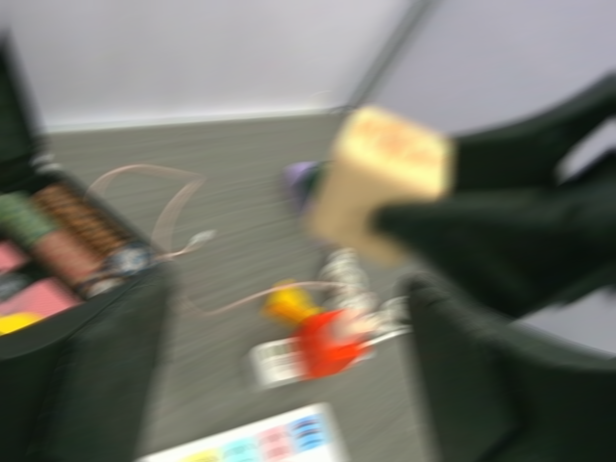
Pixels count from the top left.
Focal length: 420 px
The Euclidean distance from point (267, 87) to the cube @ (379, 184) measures 27 inches.
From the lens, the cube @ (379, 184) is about 8 inches away.
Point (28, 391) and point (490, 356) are 3 inches apart.
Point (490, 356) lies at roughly 3 inches from the camera.
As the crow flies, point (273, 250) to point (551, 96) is 22 inches.
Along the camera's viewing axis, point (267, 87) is 32 inches out.
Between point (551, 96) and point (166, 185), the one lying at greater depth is point (551, 96).
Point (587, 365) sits 3 inches from the camera.
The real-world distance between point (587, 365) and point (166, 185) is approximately 25 inches.
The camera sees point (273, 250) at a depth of 26 inches.
